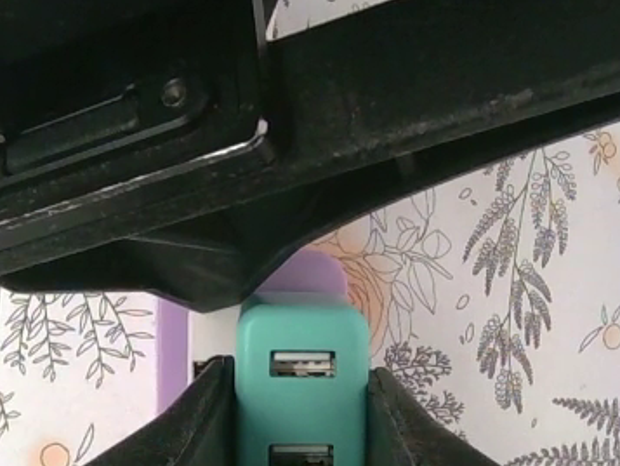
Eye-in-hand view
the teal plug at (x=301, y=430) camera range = 12.7 centimeters
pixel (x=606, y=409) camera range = 23.2 centimeters
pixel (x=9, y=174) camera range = 8.9 centimeters
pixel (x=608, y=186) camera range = 23.4 centimeters
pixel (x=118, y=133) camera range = 8.5 centimeters
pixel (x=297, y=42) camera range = 9.0 centimeters
